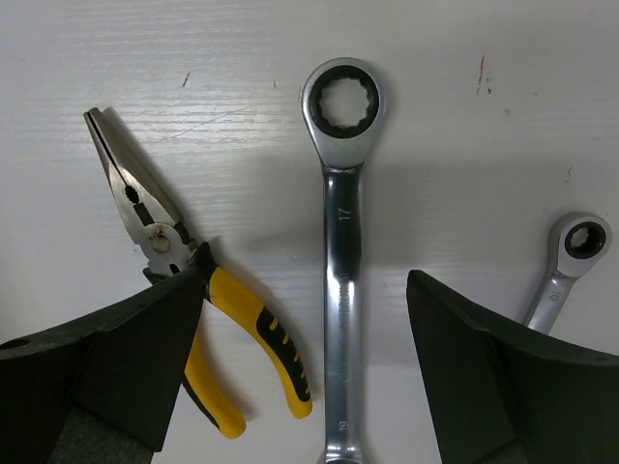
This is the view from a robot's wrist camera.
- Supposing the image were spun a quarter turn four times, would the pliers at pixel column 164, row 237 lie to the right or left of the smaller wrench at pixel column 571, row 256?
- Left.
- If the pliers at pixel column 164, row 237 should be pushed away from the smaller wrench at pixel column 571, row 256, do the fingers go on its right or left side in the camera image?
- Right.
